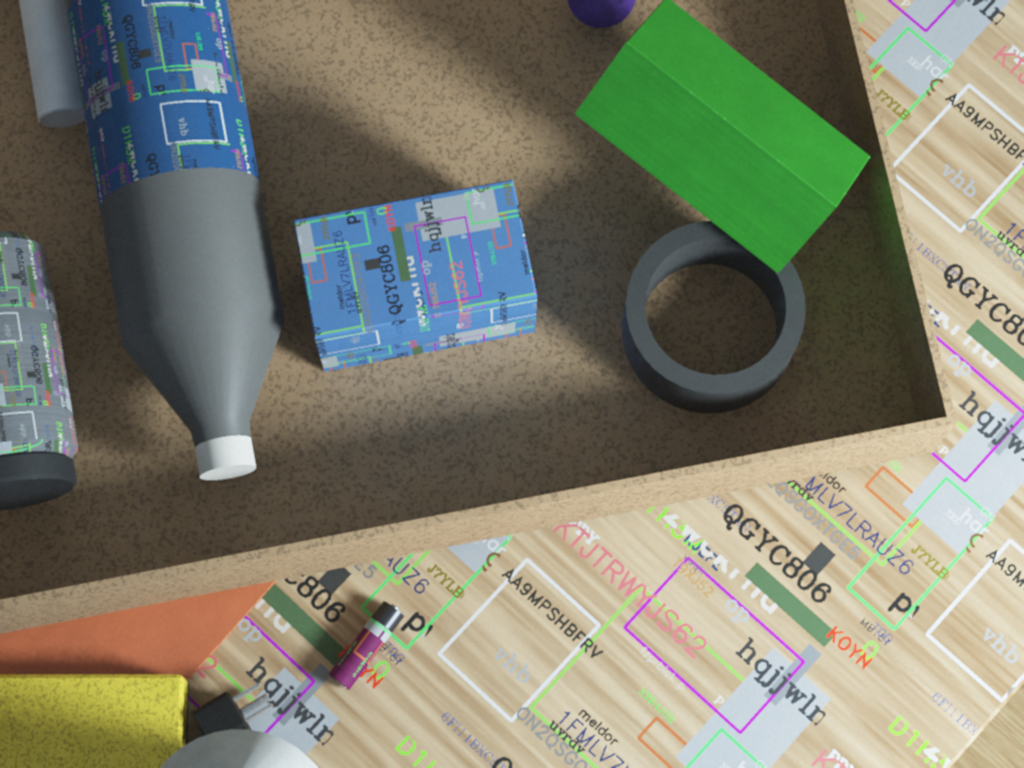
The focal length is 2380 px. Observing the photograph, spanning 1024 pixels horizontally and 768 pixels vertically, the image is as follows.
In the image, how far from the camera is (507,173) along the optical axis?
1.35 meters

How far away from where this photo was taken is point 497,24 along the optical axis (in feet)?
4.51

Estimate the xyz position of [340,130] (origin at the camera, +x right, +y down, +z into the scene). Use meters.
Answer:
(-0.098, -0.144, 1.358)

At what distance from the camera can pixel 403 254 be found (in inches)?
49.71

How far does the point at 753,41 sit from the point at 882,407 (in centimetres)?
22.6

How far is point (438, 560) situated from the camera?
1.31 m

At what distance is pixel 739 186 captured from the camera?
4.126 feet

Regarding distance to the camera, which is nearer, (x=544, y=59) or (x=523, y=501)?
(x=523, y=501)

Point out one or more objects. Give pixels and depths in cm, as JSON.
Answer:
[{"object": "block", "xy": [722, 135], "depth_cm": 124.4}, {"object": "battery", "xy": [366, 645], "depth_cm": 128.0}]

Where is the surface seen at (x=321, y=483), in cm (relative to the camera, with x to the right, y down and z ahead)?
(-10.5, 5.5, 131.0)

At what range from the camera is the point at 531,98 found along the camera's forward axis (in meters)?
1.36

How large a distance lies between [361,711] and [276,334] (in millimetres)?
208

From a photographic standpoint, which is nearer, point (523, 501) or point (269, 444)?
point (523, 501)

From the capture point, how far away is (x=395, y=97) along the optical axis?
1.36 meters

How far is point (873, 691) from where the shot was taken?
1290 mm

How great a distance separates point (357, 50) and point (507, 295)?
202mm

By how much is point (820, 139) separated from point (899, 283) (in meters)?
0.10
